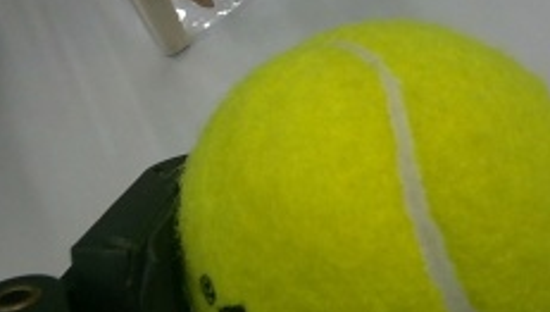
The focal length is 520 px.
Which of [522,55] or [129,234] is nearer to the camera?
[129,234]

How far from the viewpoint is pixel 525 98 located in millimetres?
63

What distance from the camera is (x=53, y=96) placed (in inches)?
8.25

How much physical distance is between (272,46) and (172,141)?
0.056m

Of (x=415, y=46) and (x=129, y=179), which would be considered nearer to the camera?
(x=415, y=46)

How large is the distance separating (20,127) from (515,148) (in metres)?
0.191

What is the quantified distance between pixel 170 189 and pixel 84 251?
0.72 inches

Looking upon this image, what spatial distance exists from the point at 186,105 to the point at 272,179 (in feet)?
0.481

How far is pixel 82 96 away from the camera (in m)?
0.209

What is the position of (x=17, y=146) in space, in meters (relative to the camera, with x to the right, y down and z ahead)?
(-0.093, -0.003, 0.201)

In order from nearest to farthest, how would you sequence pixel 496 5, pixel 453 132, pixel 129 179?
pixel 453 132, pixel 129 179, pixel 496 5

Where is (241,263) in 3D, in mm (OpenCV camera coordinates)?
(-4, 13, 63)

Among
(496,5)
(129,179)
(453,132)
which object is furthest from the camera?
(496,5)

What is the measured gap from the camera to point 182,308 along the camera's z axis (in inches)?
3.23

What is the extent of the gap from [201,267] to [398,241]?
0.093ft

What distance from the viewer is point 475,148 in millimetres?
57

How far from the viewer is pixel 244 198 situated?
6.4 cm

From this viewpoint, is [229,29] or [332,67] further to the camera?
[229,29]

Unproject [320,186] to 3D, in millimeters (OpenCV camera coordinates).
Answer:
(5, 3, 58)

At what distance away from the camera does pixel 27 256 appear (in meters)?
0.182

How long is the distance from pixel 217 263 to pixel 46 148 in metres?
0.154

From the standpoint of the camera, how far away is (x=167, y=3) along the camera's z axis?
18.9cm

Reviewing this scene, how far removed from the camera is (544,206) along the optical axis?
57 millimetres
